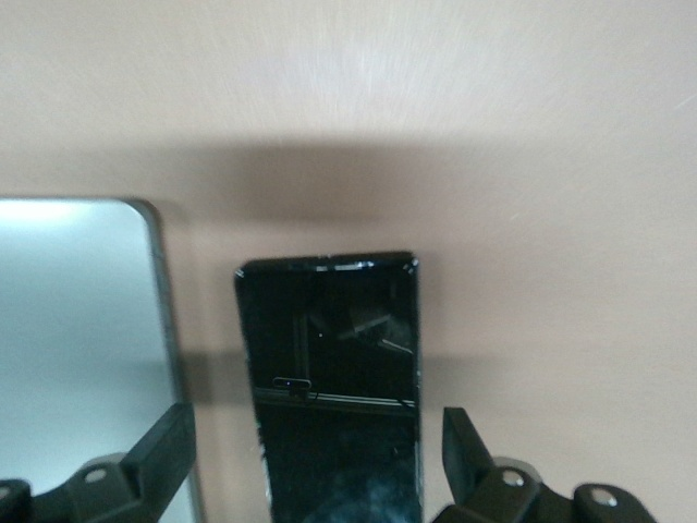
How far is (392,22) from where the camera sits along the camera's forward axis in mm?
137

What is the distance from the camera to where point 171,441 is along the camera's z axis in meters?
0.130

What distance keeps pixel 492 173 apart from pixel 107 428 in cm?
19.2

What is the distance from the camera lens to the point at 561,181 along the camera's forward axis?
0.494ft

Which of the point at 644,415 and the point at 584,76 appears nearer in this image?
the point at 584,76

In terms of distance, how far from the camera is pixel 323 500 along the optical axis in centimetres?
18.1

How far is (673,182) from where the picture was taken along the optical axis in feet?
0.491

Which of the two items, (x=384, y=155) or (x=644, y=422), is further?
(x=644, y=422)

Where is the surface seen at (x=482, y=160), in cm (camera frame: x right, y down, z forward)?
(4.7, -3.6, 15.0)

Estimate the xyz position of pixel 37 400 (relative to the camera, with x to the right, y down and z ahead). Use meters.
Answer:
(-0.135, 0.059, 0.180)

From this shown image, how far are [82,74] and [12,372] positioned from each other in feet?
0.414

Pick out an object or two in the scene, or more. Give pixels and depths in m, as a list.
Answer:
- phone [332, 372]: 0.163 m

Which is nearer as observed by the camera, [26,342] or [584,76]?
[584,76]

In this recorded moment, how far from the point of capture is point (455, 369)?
175 mm

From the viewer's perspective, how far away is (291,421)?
6.70 inches

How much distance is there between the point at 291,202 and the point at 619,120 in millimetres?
118

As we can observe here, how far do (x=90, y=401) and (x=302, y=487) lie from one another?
0.098 meters

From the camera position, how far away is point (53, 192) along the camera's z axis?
158 mm
